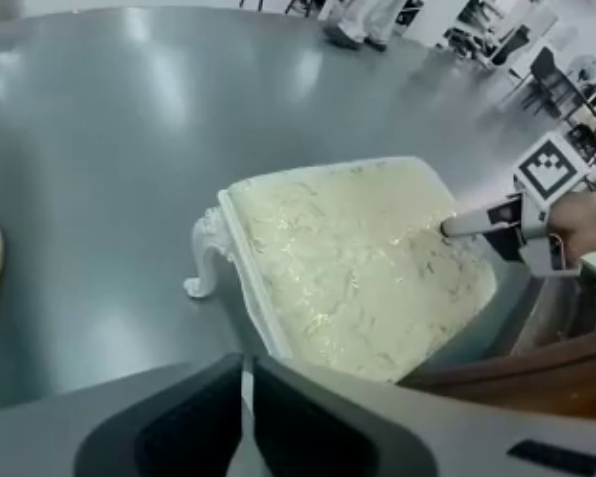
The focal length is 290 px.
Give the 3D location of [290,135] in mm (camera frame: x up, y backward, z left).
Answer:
(359, -975, 20)

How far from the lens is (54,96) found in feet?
2.055

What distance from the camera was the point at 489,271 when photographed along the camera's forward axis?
409mm

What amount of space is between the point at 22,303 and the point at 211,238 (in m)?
0.463

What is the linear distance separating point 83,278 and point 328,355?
20.90 inches

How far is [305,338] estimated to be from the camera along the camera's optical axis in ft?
0.838

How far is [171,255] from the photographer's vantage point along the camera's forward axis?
61.4 cm

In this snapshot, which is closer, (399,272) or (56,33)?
(399,272)

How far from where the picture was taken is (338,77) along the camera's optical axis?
1332 millimetres

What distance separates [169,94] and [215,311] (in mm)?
708

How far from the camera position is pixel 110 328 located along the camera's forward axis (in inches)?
19.36

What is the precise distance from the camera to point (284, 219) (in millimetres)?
295

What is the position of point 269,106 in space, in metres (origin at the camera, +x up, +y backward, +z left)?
(0.485, -1.000, 0.095)

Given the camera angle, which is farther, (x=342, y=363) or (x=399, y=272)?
(x=399, y=272)

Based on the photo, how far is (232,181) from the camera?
77.9 centimetres

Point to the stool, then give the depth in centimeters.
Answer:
[347,257], 30.6 centimeters

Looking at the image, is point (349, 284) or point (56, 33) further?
point (56, 33)

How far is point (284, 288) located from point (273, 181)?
0.386 feet
